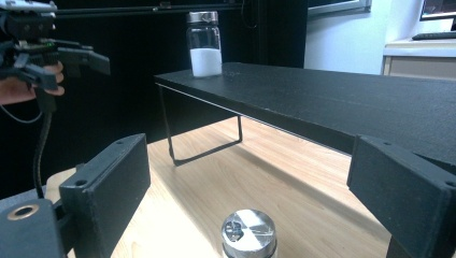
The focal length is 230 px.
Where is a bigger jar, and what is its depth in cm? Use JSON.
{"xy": [204, 44], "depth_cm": 47.4}
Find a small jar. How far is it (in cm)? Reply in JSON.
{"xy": [248, 231], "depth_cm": 27.0}
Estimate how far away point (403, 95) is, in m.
0.259
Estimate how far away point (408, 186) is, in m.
0.070
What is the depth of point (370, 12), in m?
1.570
